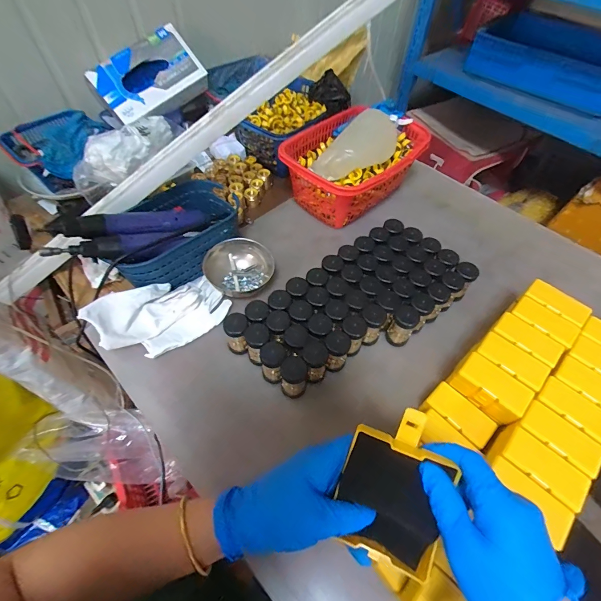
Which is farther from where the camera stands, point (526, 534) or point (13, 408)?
point (13, 408)

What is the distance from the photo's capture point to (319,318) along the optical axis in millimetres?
473

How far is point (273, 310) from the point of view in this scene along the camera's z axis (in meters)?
0.476

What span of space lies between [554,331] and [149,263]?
57.8 centimetres

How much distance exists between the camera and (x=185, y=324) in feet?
1.689

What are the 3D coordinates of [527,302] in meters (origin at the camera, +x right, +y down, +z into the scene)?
(0.323, 0.003, 0.471)

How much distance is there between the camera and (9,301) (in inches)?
23.24

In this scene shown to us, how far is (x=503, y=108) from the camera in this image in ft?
4.291

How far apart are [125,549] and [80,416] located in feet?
2.137

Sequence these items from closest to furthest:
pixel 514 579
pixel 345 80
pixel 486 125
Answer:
pixel 514 579, pixel 345 80, pixel 486 125

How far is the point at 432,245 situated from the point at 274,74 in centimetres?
36.2

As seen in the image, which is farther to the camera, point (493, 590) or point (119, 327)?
point (119, 327)

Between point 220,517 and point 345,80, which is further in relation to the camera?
point 345,80

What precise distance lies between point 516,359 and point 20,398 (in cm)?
93.0

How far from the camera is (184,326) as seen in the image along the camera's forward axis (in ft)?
1.684

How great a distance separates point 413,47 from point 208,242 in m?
1.213

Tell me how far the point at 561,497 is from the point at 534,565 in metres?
0.188

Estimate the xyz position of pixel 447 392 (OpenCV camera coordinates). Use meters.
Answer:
(0.192, 0.121, 0.433)

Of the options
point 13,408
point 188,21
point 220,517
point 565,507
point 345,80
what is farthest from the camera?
point 345,80

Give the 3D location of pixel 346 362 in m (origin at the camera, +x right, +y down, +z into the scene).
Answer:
(0.069, 0.093, 0.494)

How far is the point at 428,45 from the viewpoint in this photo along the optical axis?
4.128 ft

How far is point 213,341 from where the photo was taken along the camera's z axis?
50.7cm

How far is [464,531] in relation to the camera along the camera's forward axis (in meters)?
0.219
